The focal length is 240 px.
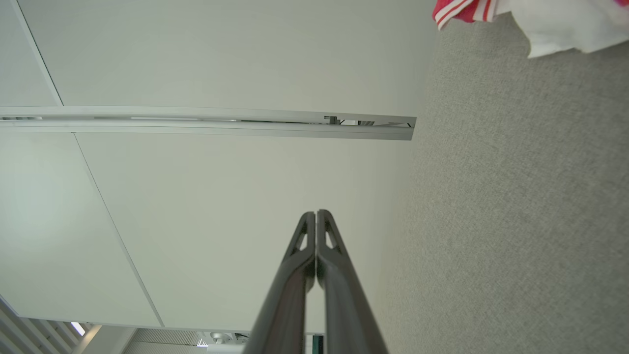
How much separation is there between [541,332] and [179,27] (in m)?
0.78

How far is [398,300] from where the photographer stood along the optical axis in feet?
1.22

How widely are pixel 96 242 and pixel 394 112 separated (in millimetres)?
1062

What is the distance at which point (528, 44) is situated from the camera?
158 mm

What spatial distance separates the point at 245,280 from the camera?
0.94 meters

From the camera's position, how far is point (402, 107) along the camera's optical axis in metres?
0.65

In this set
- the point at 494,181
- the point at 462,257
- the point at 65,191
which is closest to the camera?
the point at 494,181

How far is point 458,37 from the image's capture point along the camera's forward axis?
0.25m

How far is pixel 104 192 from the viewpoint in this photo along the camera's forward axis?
0.76 meters

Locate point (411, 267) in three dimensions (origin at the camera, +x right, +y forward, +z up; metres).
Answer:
(0.134, 0.328, -0.097)

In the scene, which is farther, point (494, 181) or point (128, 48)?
point (128, 48)

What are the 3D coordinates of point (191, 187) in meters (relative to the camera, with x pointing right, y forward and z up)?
(-0.378, 0.756, 0.026)

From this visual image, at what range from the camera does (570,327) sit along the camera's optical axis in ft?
0.40

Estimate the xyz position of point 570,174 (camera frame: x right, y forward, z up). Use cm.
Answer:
(14.2, 12.7, 1.1)

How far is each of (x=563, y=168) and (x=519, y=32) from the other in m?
0.11

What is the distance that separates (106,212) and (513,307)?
102.9cm

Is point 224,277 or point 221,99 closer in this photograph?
point 221,99

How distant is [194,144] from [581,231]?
766 millimetres

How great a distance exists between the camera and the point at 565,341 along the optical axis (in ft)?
0.41

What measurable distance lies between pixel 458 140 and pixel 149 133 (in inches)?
29.82

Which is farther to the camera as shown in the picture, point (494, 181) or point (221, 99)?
point (221, 99)

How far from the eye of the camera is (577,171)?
12.4 cm

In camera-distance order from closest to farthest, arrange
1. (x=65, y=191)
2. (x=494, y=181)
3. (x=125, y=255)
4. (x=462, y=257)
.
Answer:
(x=494, y=181) → (x=462, y=257) → (x=65, y=191) → (x=125, y=255)
